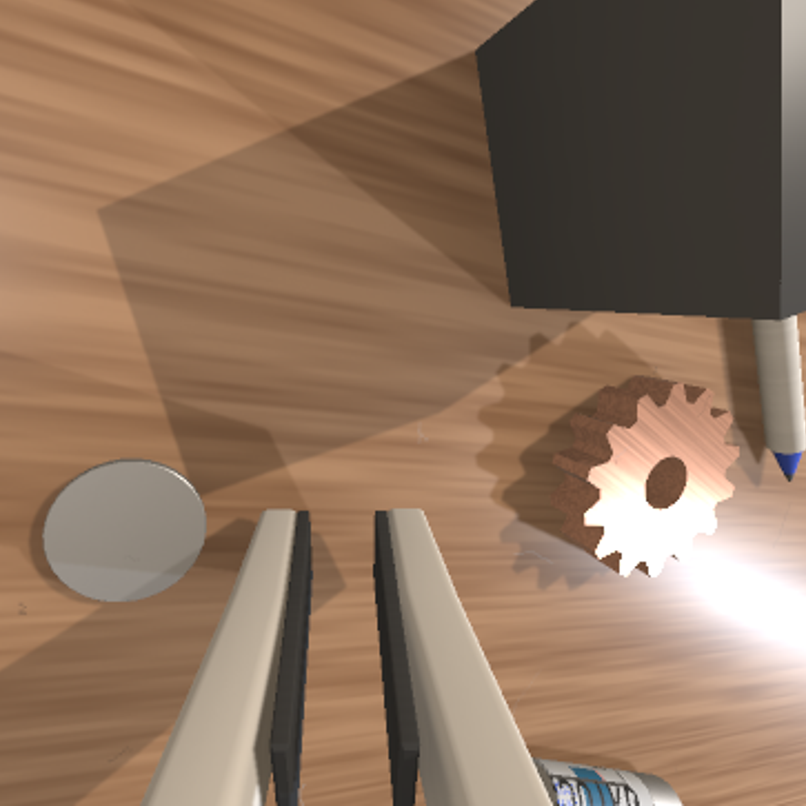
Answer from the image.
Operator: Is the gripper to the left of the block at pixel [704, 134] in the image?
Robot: Yep
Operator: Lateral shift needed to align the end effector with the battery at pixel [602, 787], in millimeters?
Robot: 67mm to the right.
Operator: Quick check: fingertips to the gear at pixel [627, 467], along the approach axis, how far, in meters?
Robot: Something like 0.017m.
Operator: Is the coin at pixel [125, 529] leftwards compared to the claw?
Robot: Yep
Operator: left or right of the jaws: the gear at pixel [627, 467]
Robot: Easy: right.
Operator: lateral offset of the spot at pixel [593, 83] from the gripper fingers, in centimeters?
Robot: Just about 3.6cm to the right.
